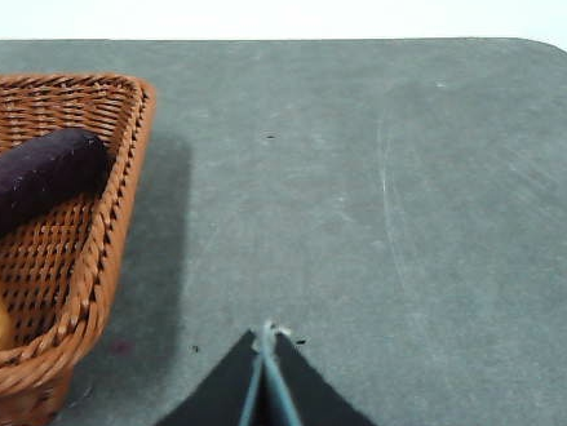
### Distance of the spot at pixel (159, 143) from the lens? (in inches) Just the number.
18.6

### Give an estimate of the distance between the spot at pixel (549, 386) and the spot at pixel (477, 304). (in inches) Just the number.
2.4

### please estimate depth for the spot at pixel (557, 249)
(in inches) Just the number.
14.5

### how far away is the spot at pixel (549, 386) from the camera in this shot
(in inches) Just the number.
10.8

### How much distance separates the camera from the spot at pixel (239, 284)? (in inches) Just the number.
13.0

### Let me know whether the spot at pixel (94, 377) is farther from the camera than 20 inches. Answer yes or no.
No.

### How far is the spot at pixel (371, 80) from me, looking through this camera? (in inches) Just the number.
24.1

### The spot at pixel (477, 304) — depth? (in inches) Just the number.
12.7

